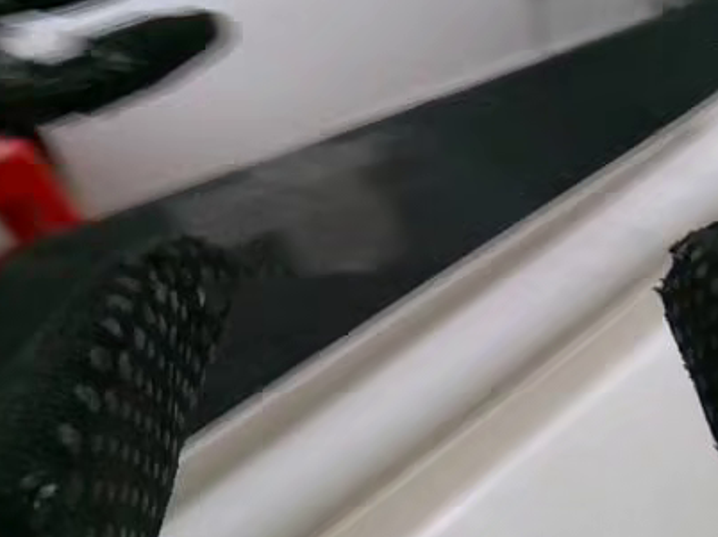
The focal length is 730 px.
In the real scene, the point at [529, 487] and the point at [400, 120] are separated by 27.3 centimeters, point to point.
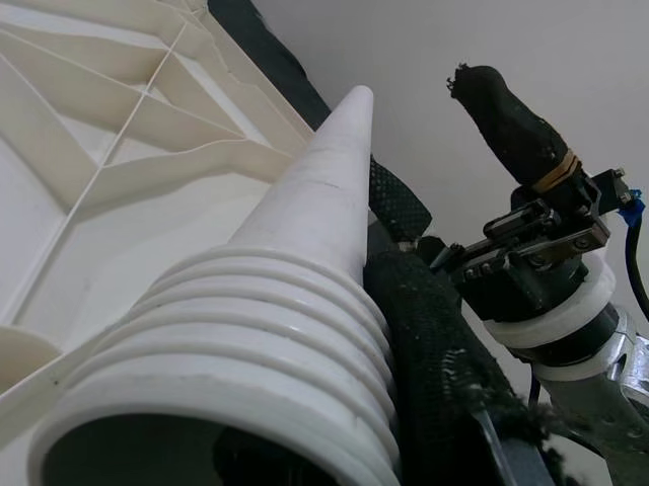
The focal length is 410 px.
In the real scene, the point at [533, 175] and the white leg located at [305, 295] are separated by 14.4 centimeters, point to point.
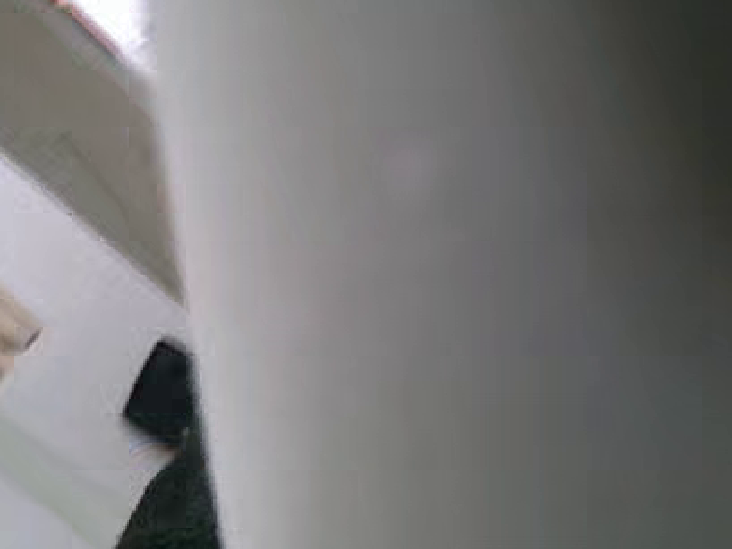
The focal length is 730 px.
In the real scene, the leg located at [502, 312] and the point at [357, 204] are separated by 1.3 centimeters, point to point.
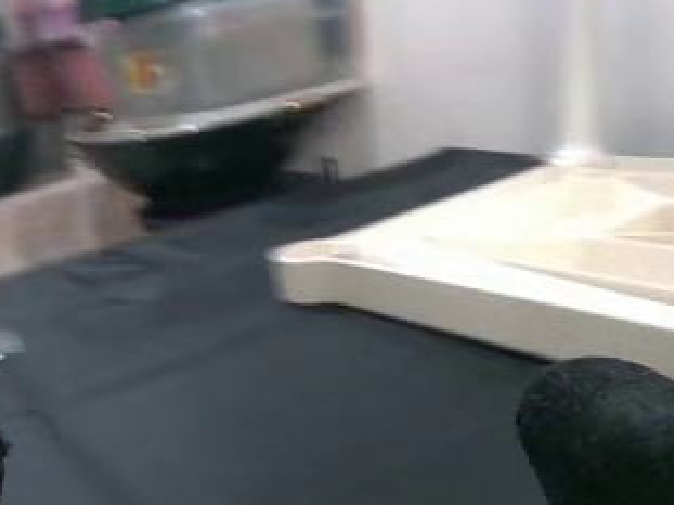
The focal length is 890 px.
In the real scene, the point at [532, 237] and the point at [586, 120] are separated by 26.1 centimeters, point to point.
